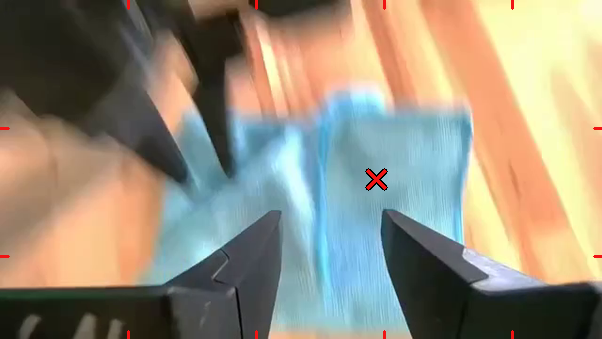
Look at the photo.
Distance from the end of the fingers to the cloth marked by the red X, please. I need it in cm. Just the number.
11.7
